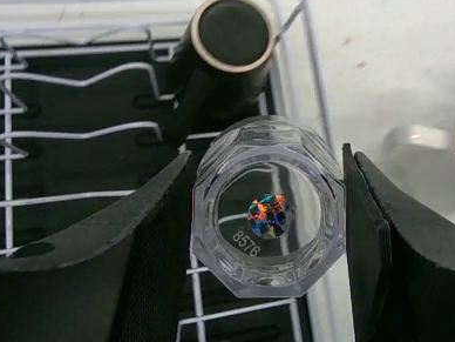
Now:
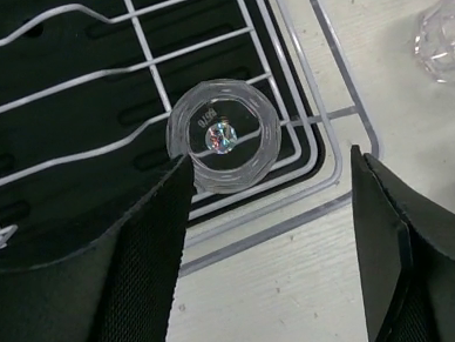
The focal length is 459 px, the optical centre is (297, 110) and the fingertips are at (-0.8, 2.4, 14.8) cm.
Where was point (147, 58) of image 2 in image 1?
[197, 314]
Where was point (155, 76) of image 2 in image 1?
[200, 335]
